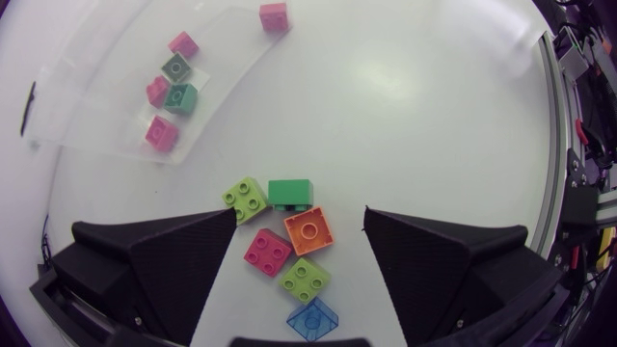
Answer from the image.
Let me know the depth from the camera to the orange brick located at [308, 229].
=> 16.4cm.
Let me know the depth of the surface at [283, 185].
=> 16.4cm.
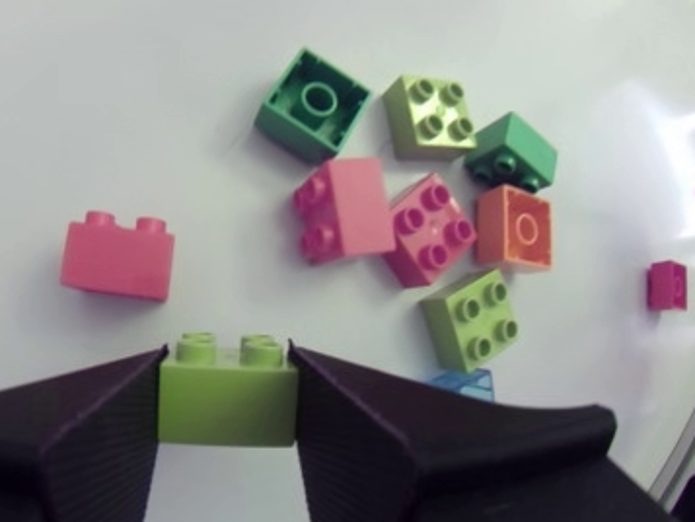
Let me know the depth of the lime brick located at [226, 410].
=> 9.4cm.
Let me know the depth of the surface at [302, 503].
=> 15.2cm.
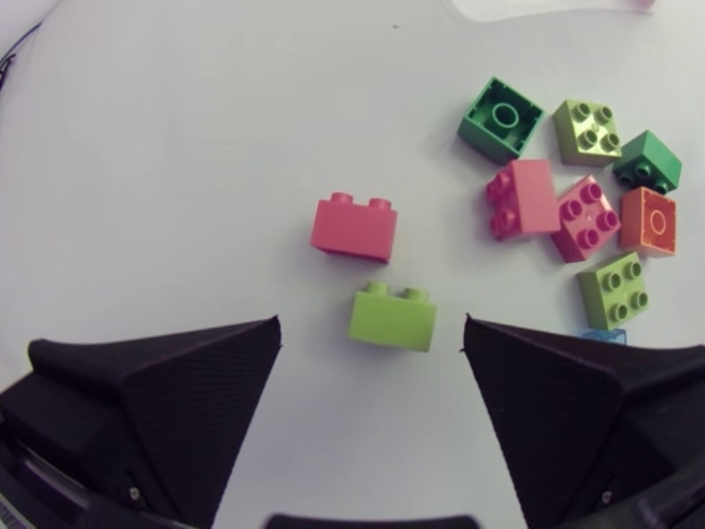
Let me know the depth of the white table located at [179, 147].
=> 17.3cm.
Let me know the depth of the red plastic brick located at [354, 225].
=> 12.7cm.
